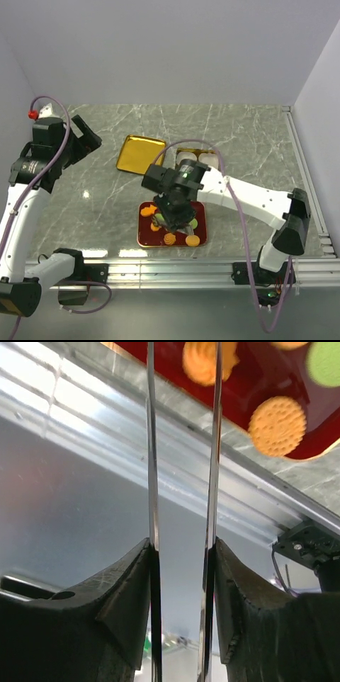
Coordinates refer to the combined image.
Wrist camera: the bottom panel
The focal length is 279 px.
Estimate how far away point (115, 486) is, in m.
0.33
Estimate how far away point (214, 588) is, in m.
0.13
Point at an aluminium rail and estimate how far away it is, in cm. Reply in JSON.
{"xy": [102, 420], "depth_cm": 26.4}
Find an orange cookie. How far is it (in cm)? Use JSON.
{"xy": [202, 360], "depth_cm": 20.3}
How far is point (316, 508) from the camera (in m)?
0.33
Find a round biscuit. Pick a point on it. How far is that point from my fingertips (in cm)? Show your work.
Where the fingertips would meet: pixel (183, 545), depth ≈ 14.9 cm
Round biscuit: pixel (278, 426), depth ≈ 23.0 cm
Forward = object depth − fingertip depth = 23.0 − 14.9 = 8.1 cm
Right of the fingertips ≈ 7.6 cm
Down from the fingertips ≈ -8.8 cm
Straight-line distance = √(forward² + right² + down²) = √(8.1² + 7.6² + (-8.8)²) = 14.2 cm
